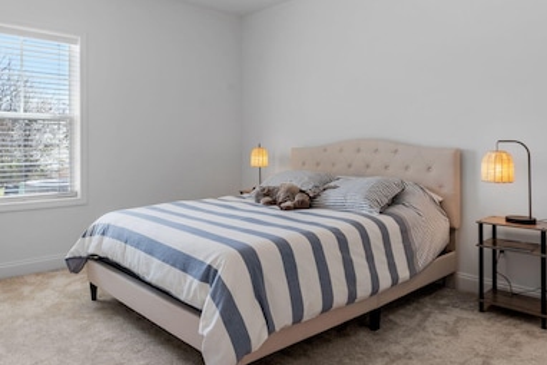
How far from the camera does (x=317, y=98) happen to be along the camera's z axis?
446cm

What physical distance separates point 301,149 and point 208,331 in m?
2.79

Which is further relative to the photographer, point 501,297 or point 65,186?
point 65,186

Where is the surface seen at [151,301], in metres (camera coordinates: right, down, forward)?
(-0.68, 0.65, 2.44)

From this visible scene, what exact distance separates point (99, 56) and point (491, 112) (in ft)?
11.1

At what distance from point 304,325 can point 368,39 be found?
107 inches

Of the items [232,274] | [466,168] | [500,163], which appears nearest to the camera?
[232,274]

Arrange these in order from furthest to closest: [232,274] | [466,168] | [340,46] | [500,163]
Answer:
[340,46]
[466,168]
[500,163]
[232,274]

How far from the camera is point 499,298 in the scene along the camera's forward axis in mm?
3119

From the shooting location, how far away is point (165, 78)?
14.8ft

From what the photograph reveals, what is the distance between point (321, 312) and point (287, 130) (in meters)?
2.73

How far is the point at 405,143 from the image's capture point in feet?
12.5

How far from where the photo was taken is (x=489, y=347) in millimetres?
2617

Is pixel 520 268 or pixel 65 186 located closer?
pixel 520 268

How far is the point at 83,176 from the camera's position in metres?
3.99

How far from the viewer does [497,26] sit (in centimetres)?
324

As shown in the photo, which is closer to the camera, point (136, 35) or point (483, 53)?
point (483, 53)

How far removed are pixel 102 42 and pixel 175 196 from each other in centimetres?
176

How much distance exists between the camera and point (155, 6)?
4.37 meters

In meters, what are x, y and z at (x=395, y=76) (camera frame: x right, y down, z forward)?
(1.05, -0.93, 3.84)

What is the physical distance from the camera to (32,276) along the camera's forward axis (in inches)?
143

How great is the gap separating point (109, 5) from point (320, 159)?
2538 mm

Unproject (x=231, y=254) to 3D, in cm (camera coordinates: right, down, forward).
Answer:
(-21, 33, 209)
